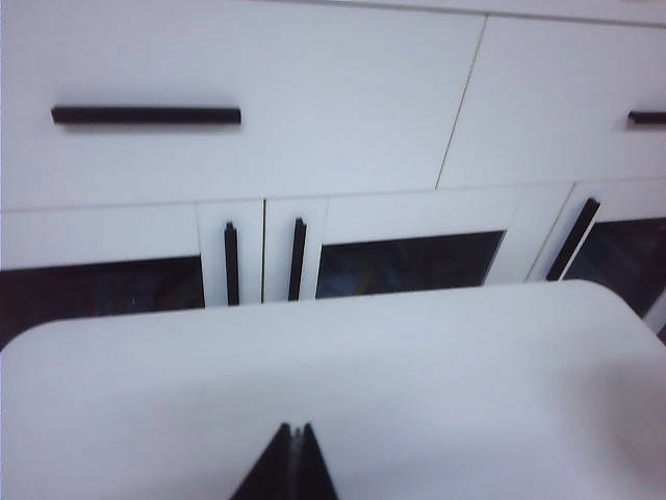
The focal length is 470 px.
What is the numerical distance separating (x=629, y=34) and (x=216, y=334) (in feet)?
1.747

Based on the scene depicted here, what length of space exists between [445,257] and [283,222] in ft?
0.789

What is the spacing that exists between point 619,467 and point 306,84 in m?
0.458

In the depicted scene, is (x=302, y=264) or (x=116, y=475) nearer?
(x=116, y=475)

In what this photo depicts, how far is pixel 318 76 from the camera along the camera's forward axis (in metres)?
0.433

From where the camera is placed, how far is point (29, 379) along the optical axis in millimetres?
437

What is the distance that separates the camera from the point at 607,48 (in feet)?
1.619

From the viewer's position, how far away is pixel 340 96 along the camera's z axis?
17.76 inches

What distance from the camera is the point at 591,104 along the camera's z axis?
538 millimetres

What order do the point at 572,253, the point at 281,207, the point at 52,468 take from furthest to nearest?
1. the point at 572,253
2. the point at 281,207
3. the point at 52,468

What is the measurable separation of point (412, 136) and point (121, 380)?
1.239ft

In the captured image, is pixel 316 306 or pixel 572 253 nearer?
pixel 316 306

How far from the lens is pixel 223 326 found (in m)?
0.512

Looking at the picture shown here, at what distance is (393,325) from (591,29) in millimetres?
367

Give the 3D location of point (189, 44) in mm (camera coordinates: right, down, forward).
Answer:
(-124, -169, 388)

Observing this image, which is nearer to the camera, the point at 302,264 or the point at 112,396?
the point at 112,396

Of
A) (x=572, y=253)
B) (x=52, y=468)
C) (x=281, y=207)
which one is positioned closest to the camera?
(x=52, y=468)

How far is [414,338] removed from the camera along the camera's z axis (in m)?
0.532

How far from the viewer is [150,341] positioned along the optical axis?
1.595 ft

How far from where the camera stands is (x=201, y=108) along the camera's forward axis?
0.415m

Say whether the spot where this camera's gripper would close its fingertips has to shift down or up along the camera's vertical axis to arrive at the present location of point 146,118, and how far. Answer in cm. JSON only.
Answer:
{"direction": "up", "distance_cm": 15.1}

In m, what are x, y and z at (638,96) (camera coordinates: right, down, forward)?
(0.343, -0.179, 0.548)

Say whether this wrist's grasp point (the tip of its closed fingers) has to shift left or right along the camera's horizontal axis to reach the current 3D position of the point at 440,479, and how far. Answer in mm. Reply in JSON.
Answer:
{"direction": "right", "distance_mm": 95}

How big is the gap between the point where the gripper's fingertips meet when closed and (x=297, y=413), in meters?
0.368

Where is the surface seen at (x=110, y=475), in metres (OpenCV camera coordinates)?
(-0.186, 0.180, 0.381)

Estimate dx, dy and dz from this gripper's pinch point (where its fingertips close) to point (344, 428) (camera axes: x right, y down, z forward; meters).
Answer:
(0.012, 0.126, 0.342)

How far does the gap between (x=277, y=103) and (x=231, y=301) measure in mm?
252
